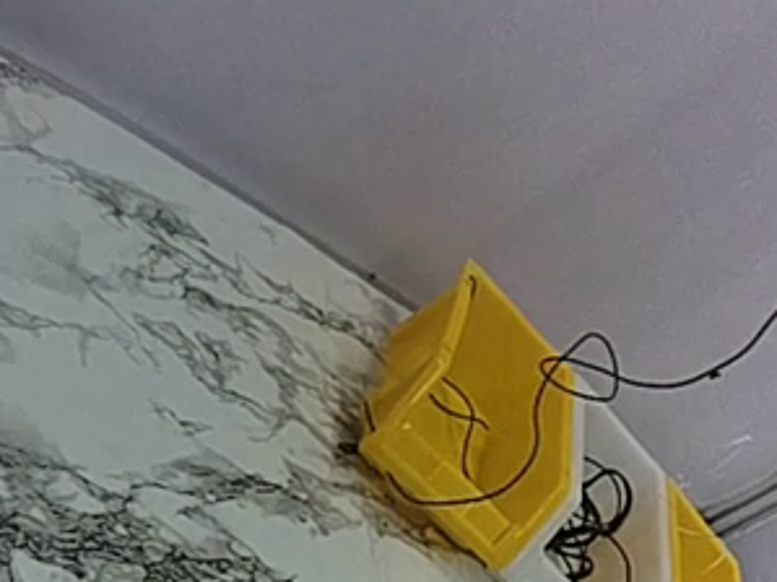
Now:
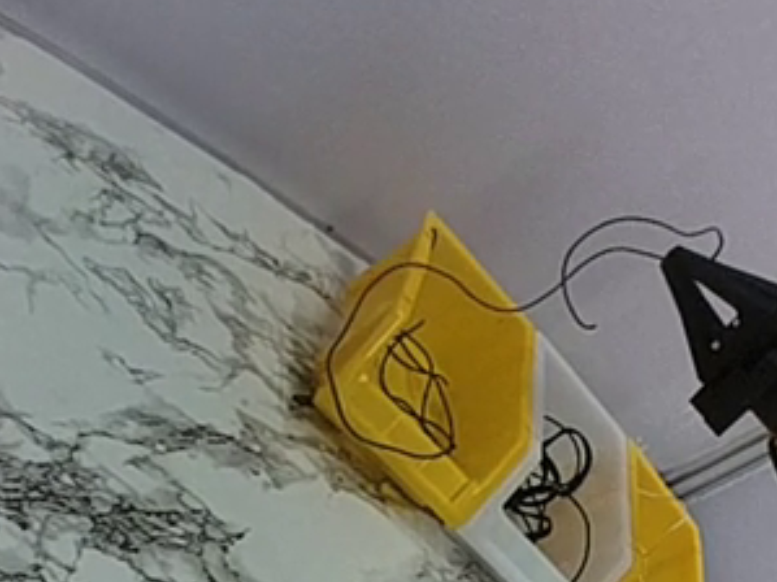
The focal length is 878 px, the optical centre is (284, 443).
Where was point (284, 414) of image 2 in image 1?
[330, 462]
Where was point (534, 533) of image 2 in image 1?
[574, 574]
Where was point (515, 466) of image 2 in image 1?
[556, 508]
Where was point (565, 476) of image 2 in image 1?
[605, 517]
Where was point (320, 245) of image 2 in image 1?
[364, 294]
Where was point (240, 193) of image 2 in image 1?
[284, 245]
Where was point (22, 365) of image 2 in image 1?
[76, 419]
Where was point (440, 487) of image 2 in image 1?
[483, 530]
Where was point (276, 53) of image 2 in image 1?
[316, 107]
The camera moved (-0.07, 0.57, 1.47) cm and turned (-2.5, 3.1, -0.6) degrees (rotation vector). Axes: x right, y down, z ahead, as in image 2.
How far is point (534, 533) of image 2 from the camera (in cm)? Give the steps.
In image 1: (574, 574)
Lens distortion: too large to triangulate
Depth ~ 58.6 cm
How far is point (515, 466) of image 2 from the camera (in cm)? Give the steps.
In image 1: (556, 508)
Lens distortion: too large to triangulate
Depth ~ 51.5 cm
